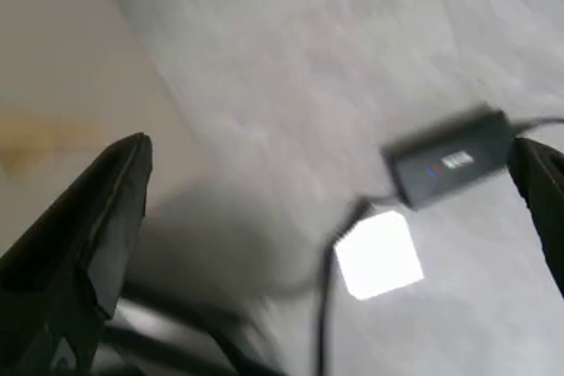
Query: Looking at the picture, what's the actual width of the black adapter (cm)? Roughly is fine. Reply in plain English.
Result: A gripper closing on the black adapter needs an opening of about 11 cm.
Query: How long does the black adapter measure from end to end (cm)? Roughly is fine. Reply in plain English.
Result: The overall length of the black adapter works out to 21 cm.
